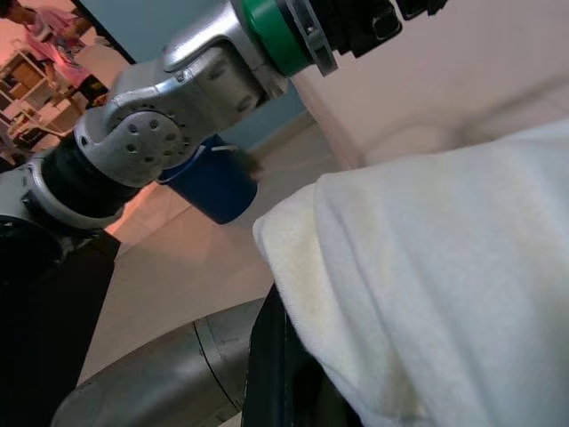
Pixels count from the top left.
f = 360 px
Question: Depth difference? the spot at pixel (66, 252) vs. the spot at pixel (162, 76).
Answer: 65 millimetres

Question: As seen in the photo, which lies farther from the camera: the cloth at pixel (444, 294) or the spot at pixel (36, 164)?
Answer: the spot at pixel (36, 164)

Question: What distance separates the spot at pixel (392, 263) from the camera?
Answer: 61 millimetres

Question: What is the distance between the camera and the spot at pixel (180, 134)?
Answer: 220 millimetres

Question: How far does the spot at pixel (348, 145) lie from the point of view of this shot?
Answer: 460 millimetres

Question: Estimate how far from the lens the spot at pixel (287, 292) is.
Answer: 69 millimetres

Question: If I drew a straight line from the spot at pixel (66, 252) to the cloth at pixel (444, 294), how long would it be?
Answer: 278 millimetres

